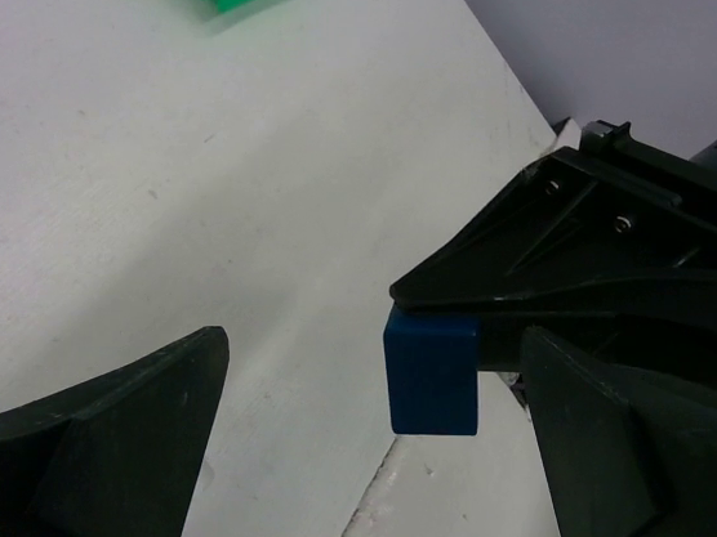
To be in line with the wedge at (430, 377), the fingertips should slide 2cm right.
